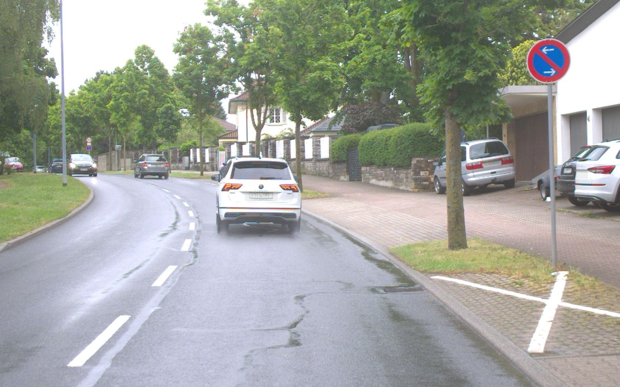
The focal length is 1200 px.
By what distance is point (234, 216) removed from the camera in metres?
25.2

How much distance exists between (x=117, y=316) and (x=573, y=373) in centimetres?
499

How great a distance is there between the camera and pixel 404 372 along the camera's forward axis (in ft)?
29.1

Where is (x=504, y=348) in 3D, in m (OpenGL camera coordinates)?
(1.62, -1.28, -9.97)

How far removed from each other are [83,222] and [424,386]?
20397 mm

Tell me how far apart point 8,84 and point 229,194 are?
43.7 meters

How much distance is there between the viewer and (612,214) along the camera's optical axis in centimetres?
2592

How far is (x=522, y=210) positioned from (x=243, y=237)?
23.2ft

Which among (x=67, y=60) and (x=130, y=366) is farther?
(x=67, y=60)

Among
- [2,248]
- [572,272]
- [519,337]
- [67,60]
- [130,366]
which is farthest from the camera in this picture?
[67,60]

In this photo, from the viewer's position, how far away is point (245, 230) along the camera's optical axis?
25048 millimetres

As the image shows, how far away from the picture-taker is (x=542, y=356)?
30.6ft

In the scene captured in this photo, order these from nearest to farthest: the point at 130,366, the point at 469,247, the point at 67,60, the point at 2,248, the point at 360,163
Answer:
the point at 130,366 → the point at 469,247 → the point at 2,248 → the point at 360,163 → the point at 67,60

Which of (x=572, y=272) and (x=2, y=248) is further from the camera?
(x=2, y=248)

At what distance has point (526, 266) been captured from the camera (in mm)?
15490

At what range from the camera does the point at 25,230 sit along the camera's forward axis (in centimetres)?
2320

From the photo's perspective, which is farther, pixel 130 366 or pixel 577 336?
pixel 577 336

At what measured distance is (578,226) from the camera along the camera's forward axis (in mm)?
23184

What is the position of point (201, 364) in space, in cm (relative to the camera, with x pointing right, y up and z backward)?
(-82, -129, -910)

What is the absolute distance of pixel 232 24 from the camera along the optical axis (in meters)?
55.5

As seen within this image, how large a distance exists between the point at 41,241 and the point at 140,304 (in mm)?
9852

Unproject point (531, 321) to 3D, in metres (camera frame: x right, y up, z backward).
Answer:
(2.10, -1.20, -11.37)

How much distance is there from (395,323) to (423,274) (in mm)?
4667
